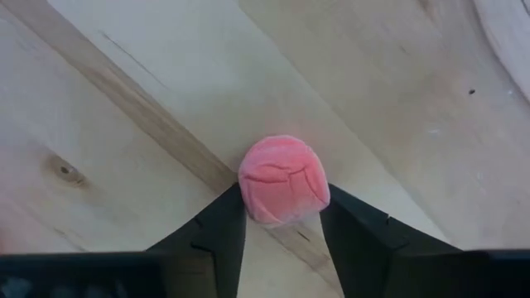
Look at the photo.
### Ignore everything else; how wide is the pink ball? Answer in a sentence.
To grasp the pink ball, the gripper must open about 2.7 centimeters.

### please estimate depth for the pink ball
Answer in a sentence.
Measured from the camera, the pink ball is 8.5 centimeters away.

